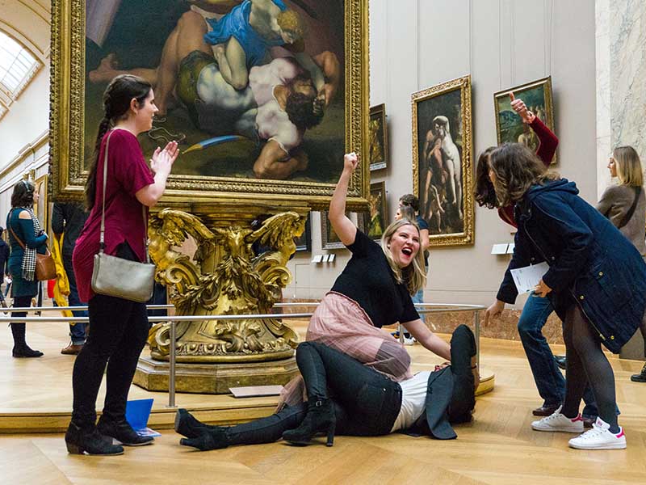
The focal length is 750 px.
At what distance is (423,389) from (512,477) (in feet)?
3.27

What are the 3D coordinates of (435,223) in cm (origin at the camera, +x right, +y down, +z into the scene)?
(172, -29, 1140)

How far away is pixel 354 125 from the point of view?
6.14 meters

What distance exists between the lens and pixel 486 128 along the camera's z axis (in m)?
10.5

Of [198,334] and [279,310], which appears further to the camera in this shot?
[279,310]

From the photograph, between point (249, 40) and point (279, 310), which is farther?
point (279, 310)

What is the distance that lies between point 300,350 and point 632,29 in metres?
6.54

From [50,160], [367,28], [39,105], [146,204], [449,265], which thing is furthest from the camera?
[39,105]

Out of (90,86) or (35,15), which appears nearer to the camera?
(90,86)

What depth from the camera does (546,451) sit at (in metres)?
3.65

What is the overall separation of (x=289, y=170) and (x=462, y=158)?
5.57 m

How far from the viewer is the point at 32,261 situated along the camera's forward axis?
7.01 metres

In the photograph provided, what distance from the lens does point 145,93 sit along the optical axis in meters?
3.76

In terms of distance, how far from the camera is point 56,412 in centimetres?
410

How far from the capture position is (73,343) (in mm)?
7281

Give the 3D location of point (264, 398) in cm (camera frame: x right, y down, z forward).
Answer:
(-37, 97, 468)

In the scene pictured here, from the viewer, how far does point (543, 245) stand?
384cm

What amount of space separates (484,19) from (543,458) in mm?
8355

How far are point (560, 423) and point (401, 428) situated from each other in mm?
888

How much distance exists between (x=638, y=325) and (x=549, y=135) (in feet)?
4.70

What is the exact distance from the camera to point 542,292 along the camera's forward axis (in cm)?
376

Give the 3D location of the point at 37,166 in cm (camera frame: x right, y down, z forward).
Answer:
(-954, -255, 2507)

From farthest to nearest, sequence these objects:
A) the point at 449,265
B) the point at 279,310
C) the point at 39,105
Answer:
the point at 39,105, the point at 449,265, the point at 279,310
